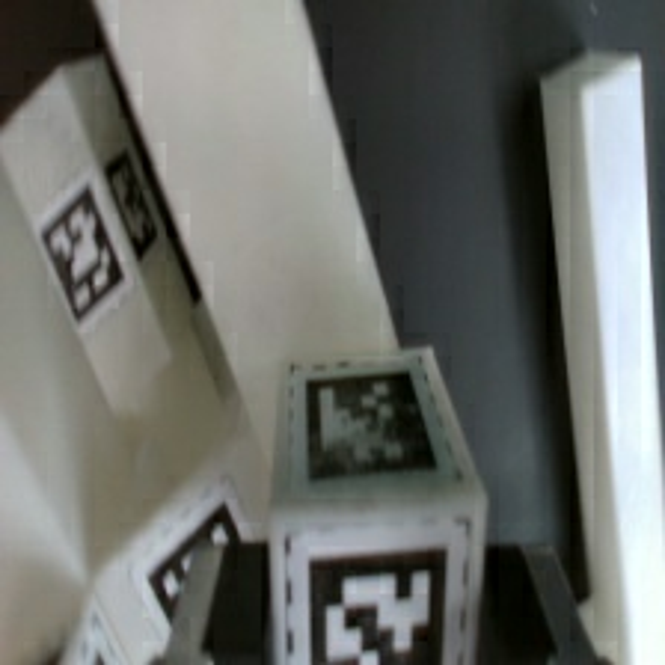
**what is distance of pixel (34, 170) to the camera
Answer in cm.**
15.3 centimetres

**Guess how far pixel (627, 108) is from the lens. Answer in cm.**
15.7 centimetres

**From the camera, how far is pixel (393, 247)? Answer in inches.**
7.6 inches

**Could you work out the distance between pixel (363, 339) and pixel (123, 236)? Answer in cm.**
10.2 centimetres

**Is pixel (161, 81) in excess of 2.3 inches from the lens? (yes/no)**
Yes

